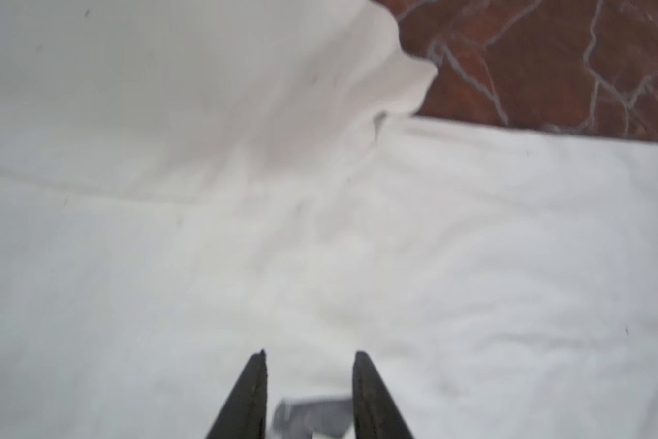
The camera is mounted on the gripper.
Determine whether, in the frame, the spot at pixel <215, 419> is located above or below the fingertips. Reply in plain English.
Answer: The spot at pixel <215, 419> appears below the fingertips in the frame.
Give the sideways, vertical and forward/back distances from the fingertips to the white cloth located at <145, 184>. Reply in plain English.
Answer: You'd move 77 millimetres to the left, 16 millimetres up and 82 millimetres forward.
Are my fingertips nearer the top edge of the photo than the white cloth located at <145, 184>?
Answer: No.
